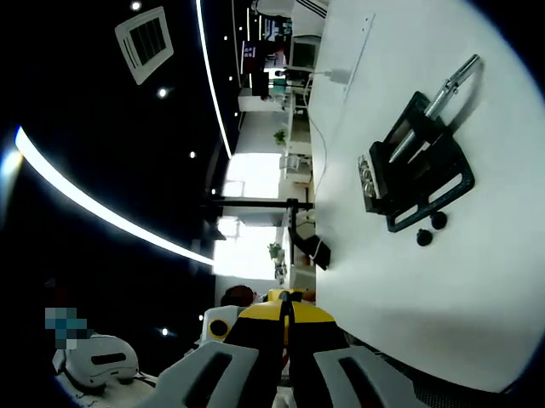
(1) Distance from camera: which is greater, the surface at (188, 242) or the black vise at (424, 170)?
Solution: the surface at (188, 242)
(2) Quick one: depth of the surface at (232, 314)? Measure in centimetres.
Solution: approx. 20.1 cm
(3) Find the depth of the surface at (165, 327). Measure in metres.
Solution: approx. 2.371 m
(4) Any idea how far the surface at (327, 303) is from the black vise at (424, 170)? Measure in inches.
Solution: approx. 18.9 in
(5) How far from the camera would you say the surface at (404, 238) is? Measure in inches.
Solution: approx. 7.8 in
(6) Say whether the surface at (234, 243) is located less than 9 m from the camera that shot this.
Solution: yes
